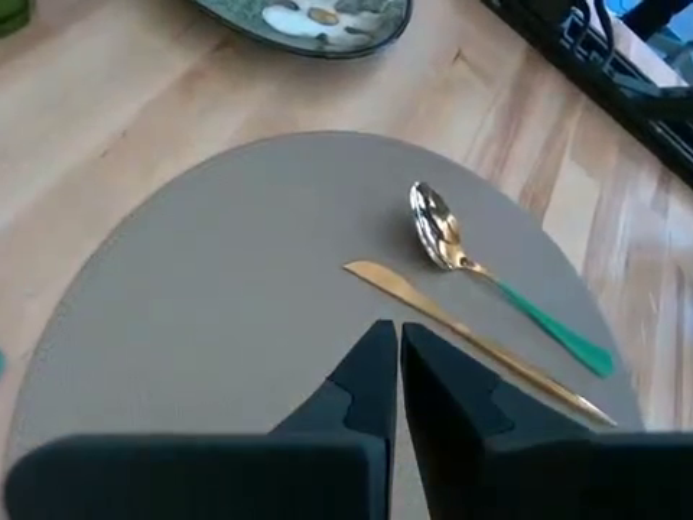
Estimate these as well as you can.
Question: From the camera, how far is the green handle located at (503, 282)?
A) 210mm B) 816mm C) 519mm D) 330mm
Answer: D) 330mm

Question: Answer this for the image: the spot at (130, 135) closer to the camera than the floral plate located at (315, 22)?
A) Yes B) No
Answer: A) Yes

Question: Which is at a greater distance from the camera, the spot at (536, 184) or the thin gold knife located at (474, 340)?
A) the spot at (536, 184) B) the thin gold knife located at (474, 340)
Answer: A) the spot at (536, 184)

Question: I'd like the distance from the camera to the spot at (15, 317).
A) 208mm B) 348mm C) 584mm D) 124mm
Answer: A) 208mm

